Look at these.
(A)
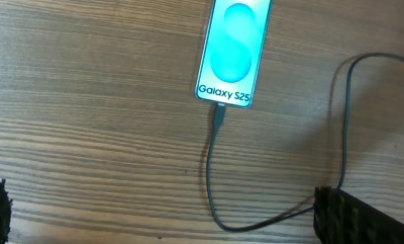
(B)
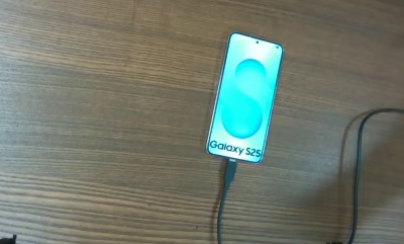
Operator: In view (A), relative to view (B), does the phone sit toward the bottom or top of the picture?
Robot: Top.
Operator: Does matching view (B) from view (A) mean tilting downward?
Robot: No.
